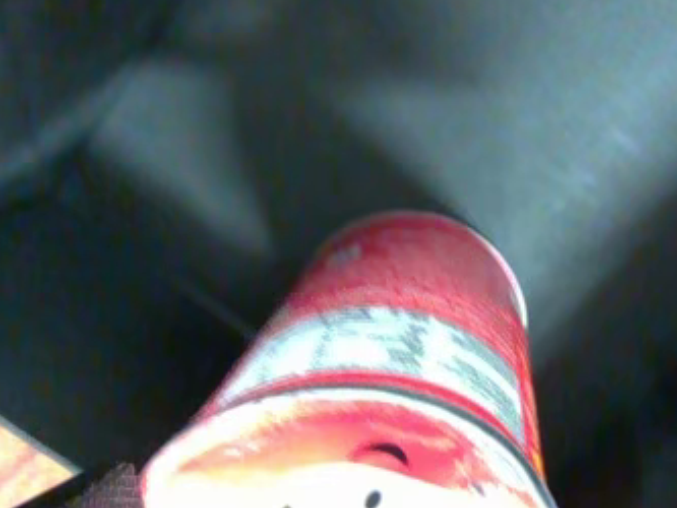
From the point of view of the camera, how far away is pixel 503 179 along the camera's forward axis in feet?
0.587

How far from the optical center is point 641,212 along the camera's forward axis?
0.567 feet

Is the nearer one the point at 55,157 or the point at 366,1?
the point at 366,1

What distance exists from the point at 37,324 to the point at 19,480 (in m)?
0.116

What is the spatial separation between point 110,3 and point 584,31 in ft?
0.372

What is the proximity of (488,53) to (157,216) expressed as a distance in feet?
0.347

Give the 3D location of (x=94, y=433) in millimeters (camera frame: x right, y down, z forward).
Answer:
(-50, 38, 146)

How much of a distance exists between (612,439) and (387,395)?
0.432 ft

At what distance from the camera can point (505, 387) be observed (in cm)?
10.8

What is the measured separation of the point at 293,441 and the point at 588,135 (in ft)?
0.397

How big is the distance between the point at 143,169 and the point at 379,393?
0.131 meters

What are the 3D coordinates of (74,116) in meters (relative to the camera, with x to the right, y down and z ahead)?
(-0.067, -0.036, 0.184)

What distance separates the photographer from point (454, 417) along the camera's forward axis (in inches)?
3.57

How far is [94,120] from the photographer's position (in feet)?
0.644

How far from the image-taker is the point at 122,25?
171 millimetres

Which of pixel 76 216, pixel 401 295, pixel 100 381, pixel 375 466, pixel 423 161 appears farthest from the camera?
pixel 76 216

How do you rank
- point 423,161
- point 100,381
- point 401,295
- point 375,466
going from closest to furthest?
1. point 375,466
2. point 401,295
3. point 100,381
4. point 423,161

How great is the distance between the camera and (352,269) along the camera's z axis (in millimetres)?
142

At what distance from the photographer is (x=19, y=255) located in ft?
0.574

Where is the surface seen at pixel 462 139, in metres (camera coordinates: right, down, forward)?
(0.034, -0.031, 0.178)

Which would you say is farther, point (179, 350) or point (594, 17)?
point (179, 350)

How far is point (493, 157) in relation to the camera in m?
0.177

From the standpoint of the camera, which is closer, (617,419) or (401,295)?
(401,295)
